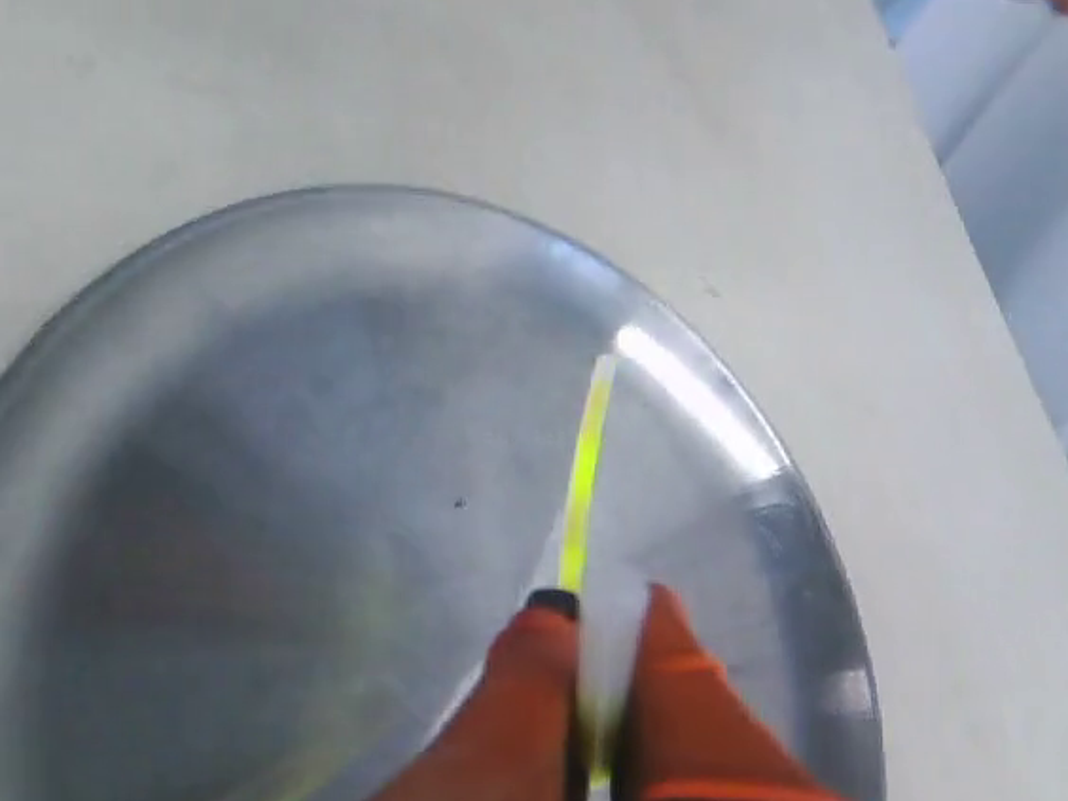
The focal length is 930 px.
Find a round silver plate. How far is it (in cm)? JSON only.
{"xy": [288, 438], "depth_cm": 23.4}
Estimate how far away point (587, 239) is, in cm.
33.3
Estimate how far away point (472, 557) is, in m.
0.251
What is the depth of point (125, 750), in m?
0.187
